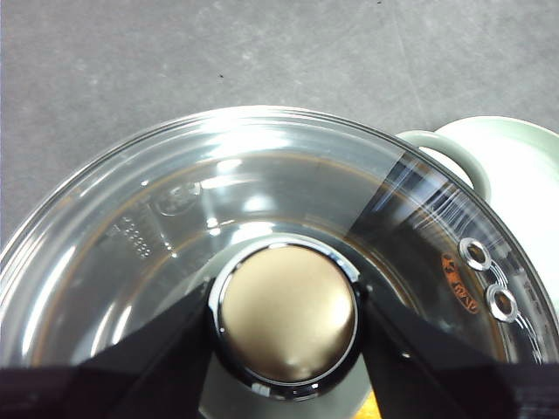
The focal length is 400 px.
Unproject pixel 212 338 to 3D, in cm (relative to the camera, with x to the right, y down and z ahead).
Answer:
(-2.1, 3.7, 11.5)

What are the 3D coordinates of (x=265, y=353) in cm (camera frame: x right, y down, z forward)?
(-0.6, 4.0, 11.0)

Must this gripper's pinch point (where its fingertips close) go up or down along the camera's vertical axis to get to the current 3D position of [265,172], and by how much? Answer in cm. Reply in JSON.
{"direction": "up", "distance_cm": 4.7}

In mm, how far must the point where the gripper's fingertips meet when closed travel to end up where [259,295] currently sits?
18

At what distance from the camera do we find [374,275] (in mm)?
218

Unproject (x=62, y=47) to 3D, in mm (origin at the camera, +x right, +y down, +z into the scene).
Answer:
(-236, -172, 420)

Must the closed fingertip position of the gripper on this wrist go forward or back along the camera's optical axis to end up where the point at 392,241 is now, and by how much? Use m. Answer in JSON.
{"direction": "forward", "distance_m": 0.083}

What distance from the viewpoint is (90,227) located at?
191mm

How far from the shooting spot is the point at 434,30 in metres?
0.48

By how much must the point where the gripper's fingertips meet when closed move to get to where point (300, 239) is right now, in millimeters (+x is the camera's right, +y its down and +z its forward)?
(5, -17, -5)

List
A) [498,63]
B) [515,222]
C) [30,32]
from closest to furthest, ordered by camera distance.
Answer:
[515,222]
[30,32]
[498,63]

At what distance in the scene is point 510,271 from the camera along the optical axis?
18.8cm

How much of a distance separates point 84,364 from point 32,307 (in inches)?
4.62

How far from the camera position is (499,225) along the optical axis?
7.73 inches

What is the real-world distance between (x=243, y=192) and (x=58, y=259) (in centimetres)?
9.3

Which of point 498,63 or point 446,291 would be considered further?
point 498,63

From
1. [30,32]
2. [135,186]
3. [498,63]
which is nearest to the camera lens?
[135,186]

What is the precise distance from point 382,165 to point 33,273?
0.574ft

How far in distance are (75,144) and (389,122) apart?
0.999 ft

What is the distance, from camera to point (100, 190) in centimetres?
19.2

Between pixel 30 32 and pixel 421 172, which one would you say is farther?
pixel 30 32

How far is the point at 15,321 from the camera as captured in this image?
6.58 inches

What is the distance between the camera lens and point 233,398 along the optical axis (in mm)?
125

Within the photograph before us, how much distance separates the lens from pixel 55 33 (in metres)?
0.43

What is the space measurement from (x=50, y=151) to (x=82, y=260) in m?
0.22

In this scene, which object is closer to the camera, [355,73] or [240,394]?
[240,394]

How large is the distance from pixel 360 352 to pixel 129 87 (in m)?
0.37
